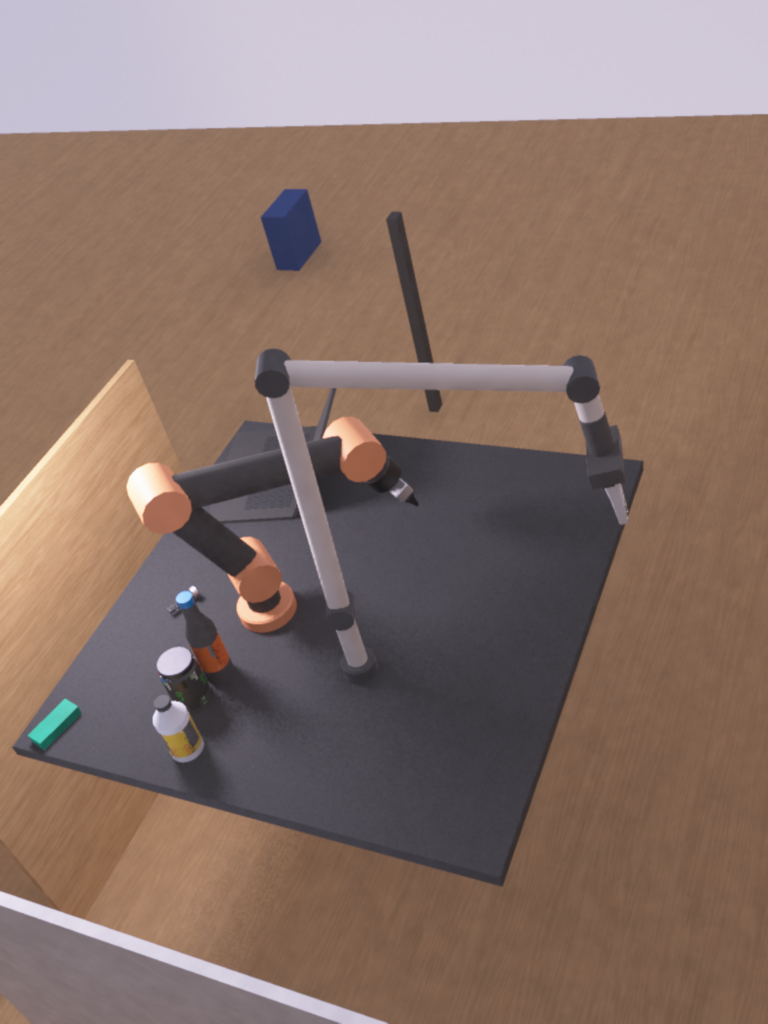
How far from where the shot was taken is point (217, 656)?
216.0 cm

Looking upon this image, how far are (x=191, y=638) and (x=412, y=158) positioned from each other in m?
4.383

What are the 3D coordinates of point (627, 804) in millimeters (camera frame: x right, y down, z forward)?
(638, 766, 2878)

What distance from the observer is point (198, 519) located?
207.5 cm

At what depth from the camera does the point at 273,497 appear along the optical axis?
2.578 metres

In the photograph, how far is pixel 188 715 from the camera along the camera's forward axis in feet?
6.713

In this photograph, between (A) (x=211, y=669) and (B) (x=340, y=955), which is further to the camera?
(B) (x=340, y=955)

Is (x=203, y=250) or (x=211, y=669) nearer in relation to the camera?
(x=211, y=669)

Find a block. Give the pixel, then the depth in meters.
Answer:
(54,724), 2.192 meters

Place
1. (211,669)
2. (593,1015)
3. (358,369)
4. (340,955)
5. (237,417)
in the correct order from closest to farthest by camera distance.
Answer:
(358,369) < (211,669) < (593,1015) < (340,955) < (237,417)

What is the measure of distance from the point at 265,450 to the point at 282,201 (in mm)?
2812

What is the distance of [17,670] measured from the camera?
260.7cm

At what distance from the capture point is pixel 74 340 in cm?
523.0

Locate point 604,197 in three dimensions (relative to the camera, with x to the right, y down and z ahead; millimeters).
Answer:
(1041, -1484, 5186)

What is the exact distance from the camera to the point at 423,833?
187.0cm

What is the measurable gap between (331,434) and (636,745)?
1.390 m

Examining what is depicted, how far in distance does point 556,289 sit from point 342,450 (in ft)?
9.242

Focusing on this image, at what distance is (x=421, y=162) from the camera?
5848mm
